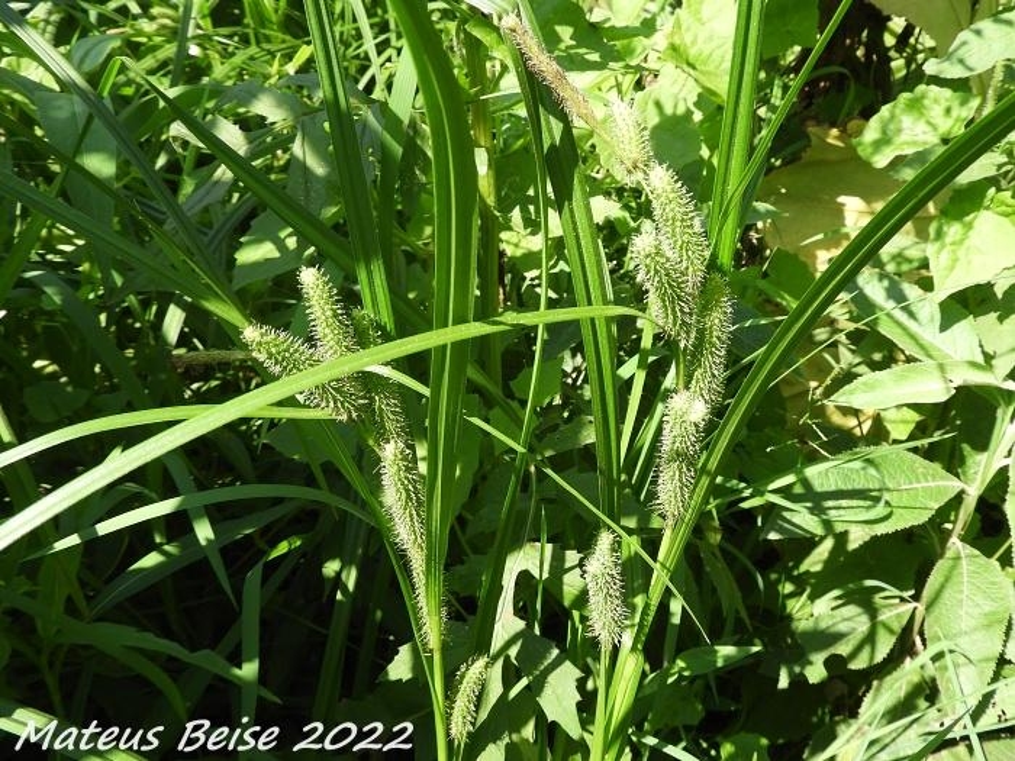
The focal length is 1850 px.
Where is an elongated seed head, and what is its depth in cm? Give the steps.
Position in the image: (712, 341)
Edges: (708, 408), (718, 273)
Size in the image = √((718 - 708)² + (408 - 273)²) = 135 px
True size ≈ 3.5 cm
Depth = focal length · true size / size in the image = 1850 · 3.5 / 135 = 48.0 cm
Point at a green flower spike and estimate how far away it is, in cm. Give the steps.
Position in the image: (679, 247)
Edges: (664, 167), (690, 344)
Size in the image = √((690 - 664)² + (344 - 167)²) = 179 px
True size ≈ 4.4 cm
Depth = focal length · true size / size in the image = 1850 · 4.4 / 179 = 45.5 cm
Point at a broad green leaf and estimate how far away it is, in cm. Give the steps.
Position in the image: (863, 495)
Edges: (775, 512), (960, 481)
Size in the image = √((960 - 775)² + (512 - 481)²) = 188 px
True size ≈ 5.8 cm
Depth = focal length · true size / size in the image = 1850 · 5.8 / 188 = 57.1 cm
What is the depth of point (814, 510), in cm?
57.3
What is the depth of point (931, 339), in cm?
58.0
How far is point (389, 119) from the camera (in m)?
0.55
